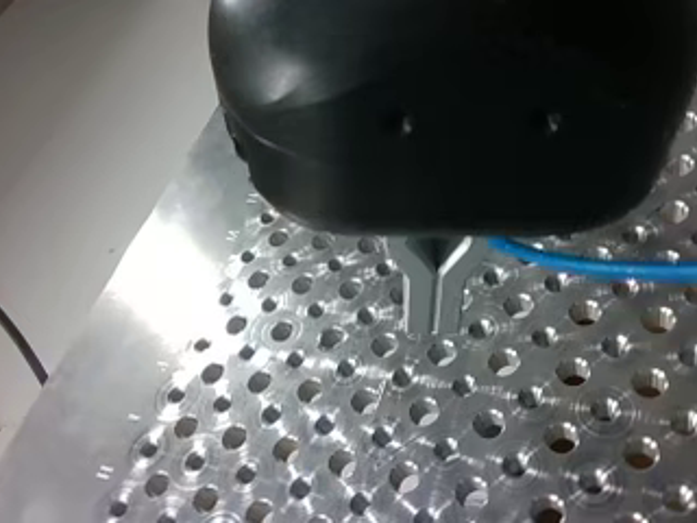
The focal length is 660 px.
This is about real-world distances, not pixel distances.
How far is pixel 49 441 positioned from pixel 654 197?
22.7cm

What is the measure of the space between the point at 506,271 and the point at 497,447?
0.193 feet

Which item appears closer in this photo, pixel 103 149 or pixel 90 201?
pixel 90 201

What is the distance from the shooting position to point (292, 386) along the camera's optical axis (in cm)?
22.2

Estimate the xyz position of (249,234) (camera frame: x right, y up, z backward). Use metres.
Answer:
(-0.040, 0.011, -0.271)

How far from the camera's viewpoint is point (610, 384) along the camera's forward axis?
182 millimetres

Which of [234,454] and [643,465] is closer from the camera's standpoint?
[643,465]

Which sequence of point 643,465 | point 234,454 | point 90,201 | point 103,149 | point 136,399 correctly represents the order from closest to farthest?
point 643,465 < point 234,454 < point 136,399 < point 90,201 < point 103,149

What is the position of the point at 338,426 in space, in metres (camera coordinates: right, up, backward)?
(-0.003, -0.052, -0.207)

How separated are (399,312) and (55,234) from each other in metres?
1.47

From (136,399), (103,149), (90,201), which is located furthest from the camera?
(103,149)

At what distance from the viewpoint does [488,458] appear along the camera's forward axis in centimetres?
18.3

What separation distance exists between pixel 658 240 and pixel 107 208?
4.829ft

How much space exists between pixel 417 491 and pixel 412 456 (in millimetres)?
10

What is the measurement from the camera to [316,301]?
0.24 metres

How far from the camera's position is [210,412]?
0.747 ft

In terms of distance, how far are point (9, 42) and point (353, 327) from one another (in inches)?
93.68

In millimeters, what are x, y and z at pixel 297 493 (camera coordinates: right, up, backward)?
(-15, -70, -200)

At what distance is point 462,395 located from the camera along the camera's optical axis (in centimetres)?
19.9

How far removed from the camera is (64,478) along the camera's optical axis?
23.3 centimetres

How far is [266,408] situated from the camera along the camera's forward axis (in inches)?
8.70

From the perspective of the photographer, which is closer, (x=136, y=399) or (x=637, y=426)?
(x=637, y=426)

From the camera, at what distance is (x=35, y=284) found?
4.726ft
